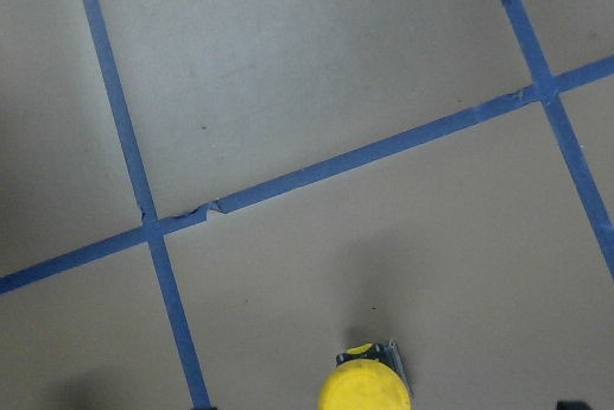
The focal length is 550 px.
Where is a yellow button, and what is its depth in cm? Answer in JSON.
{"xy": [362, 405], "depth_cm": 22.7}
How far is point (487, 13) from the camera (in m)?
0.312
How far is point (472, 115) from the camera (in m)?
0.307
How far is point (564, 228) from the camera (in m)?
0.292
